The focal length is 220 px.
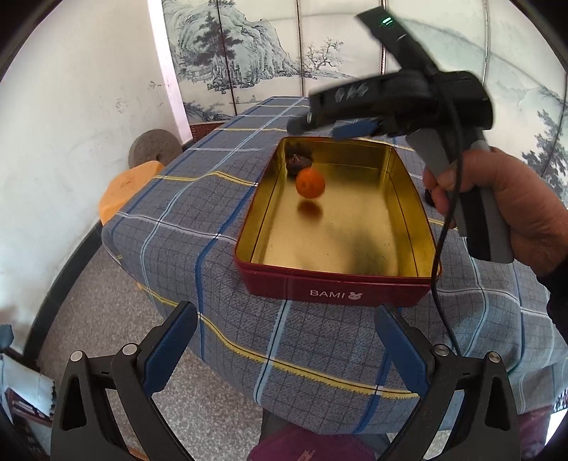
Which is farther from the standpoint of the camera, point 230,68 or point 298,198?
point 230,68

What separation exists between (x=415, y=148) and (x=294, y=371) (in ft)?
0.682

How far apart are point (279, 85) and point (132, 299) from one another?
4.801ft

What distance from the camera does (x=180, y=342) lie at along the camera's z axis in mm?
83

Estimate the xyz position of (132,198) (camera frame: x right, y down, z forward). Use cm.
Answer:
(-28.7, -7.8, 33.2)

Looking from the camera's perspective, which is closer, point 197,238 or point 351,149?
point 197,238

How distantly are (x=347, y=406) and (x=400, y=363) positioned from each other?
0.369ft

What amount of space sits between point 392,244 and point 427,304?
0.263ft

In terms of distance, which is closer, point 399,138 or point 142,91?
point 399,138

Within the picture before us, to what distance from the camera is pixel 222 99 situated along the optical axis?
1.266 metres

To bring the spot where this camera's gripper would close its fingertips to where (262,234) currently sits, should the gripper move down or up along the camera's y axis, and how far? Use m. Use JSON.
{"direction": "up", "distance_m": 0.041}

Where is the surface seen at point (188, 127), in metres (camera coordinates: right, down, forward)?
(-0.818, -0.951, 1.535)

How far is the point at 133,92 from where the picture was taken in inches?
38.97

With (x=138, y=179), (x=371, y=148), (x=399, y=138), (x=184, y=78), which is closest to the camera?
(x=371, y=148)

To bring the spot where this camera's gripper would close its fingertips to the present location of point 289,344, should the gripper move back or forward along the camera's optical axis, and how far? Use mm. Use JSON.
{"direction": "forward", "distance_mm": 45}

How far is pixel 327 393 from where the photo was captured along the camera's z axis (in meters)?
0.149

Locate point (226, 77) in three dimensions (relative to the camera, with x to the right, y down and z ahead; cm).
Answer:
(-38.9, -108.0, 112.1)

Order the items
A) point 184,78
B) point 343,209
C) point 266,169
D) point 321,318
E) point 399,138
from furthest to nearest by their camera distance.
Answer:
point 184,78 → point 399,138 → point 343,209 → point 266,169 → point 321,318

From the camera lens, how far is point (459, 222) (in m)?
0.121

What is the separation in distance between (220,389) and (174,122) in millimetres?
1868

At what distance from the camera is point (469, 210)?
0.112m

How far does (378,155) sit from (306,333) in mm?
278

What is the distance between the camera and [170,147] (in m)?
1.411

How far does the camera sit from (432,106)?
0.087 m

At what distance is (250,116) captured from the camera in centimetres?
54.3

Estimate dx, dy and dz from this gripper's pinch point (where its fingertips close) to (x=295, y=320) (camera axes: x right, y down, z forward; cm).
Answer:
(0.9, 3.7, 5.5)

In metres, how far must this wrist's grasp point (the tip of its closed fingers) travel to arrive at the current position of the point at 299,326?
0.068
